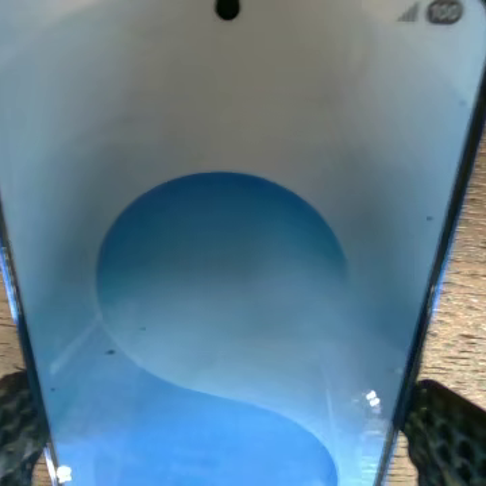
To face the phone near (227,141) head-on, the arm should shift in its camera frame up.
